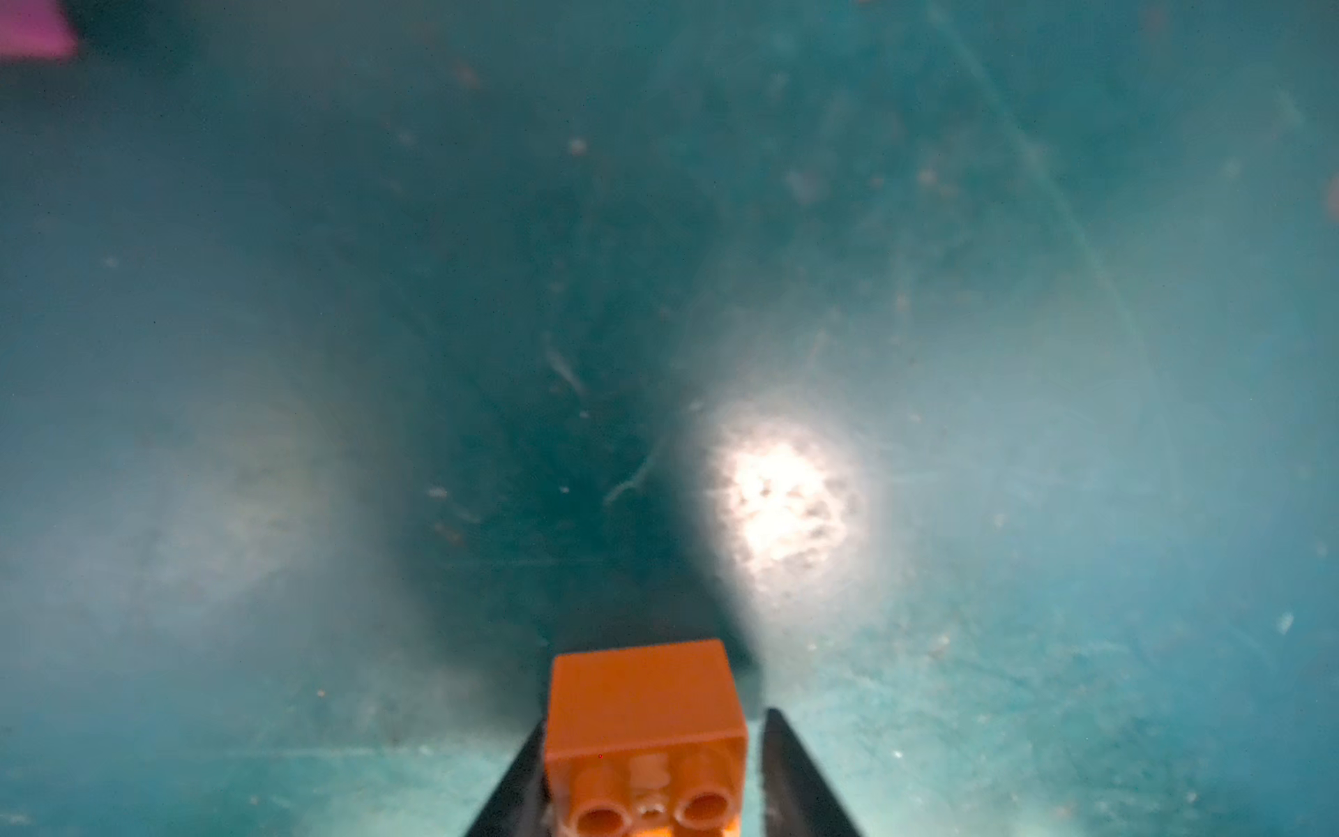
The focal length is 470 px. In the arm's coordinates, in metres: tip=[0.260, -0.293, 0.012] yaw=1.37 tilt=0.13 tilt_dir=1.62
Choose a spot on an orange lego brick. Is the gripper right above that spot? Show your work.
Orange lego brick: at (648, 734)
Going straight down, the gripper lands at: (664, 697)
Error right in the image ≈ -0.005 m
Error up in the image ≈ 0.015 m, after correcting for the viewing angle (in raw pixels, the point is below the landing spot)
Image right, in the arm's axes = (cos(yaw), sin(yaw)) = (cos(1.37), sin(1.37)) = (0.199, 0.980)
Image up, in the arm's axes = (-sin(yaw), cos(yaw)) = (-0.980, 0.199)
Move = error right · image right + error up · image up = -0.005 · (0.199, 0.980) + 0.015 · (-0.980, 0.199) = (-0.016, -0.002) m
New position = tip + move = (0.260, -0.293) + (-0.016, -0.002) = (0.244, -0.295) m
Length of the move = √((-0.016)² + (-0.002)²) = 0.016 m
Lined up (within 0.02 m)? 0.016 < 0.02, so yes
